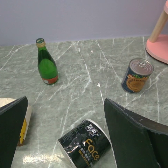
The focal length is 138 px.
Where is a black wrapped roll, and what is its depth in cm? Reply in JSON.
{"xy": [85, 144], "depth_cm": 31.2}
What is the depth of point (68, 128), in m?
0.434
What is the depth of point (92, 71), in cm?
57.0
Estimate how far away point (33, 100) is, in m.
0.502
